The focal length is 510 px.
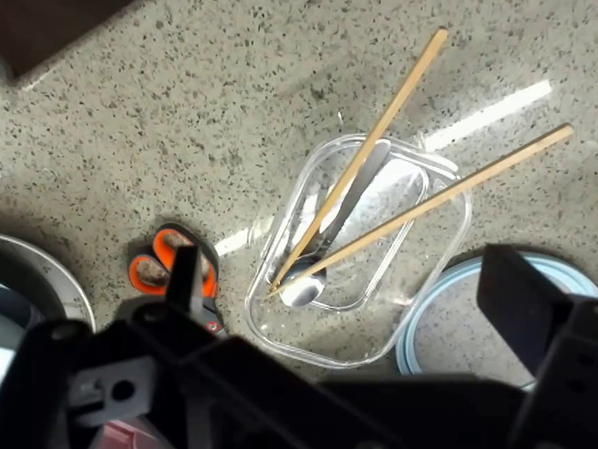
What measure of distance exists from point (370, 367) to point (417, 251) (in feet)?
0.444

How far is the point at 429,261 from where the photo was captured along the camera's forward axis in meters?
0.463

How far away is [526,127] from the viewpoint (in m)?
0.410

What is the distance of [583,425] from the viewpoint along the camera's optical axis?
0.263 ft

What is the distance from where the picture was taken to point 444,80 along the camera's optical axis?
0.387m

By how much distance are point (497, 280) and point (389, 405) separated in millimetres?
78

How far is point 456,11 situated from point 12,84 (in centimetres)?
32.7

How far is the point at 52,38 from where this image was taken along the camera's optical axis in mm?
355

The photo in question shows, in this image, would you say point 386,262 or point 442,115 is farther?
point 386,262

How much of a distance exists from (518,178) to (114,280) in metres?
0.352

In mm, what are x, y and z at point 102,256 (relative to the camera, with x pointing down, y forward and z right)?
(29, 440, -173)

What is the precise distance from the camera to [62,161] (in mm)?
398

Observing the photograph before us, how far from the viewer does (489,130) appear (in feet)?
1.339

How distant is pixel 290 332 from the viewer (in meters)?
0.491

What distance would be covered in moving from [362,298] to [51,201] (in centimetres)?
28.5

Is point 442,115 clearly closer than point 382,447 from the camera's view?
No

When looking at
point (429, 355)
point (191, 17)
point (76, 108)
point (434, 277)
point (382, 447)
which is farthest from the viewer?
point (429, 355)

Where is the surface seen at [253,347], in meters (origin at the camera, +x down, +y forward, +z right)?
(0.023, 0.097, -0.009)

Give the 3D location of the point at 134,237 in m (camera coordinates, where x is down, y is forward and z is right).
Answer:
(0.011, 0.433, -0.142)

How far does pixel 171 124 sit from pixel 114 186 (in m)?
0.074

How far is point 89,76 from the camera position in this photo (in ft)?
1.211

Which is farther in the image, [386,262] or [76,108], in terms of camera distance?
[386,262]

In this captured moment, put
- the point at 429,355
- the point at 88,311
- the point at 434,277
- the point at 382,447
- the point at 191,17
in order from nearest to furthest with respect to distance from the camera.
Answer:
1. the point at 382,447
2. the point at 191,17
3. the point at 88,311
4. the point at 434,277
5. the point at 429,355
